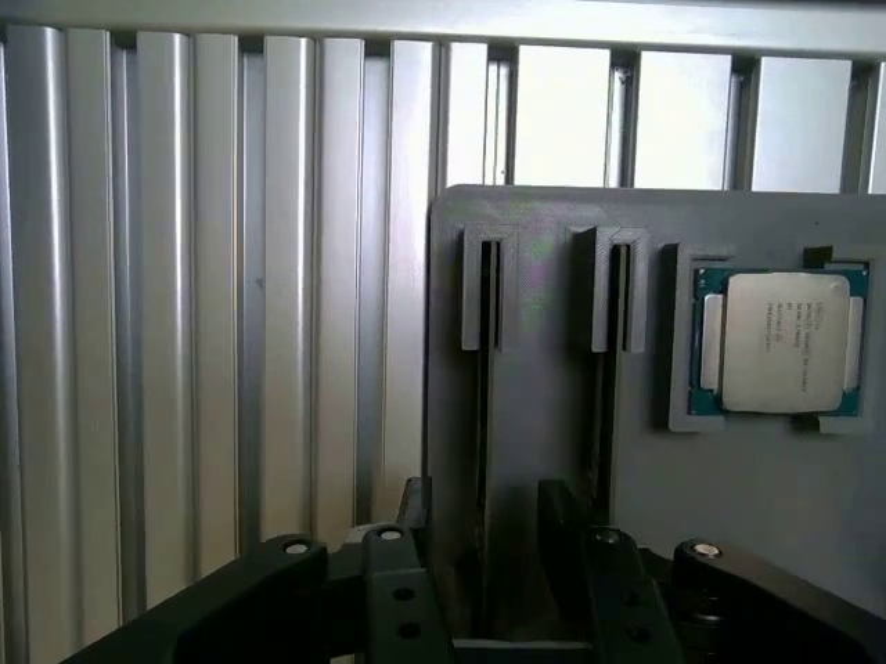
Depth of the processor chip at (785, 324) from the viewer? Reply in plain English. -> The camera is separated from the processor chip at (785, 324) by 16.0 cm.
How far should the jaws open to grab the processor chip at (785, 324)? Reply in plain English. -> The width of the processor chip at (785, 324) is 3.7 cm.
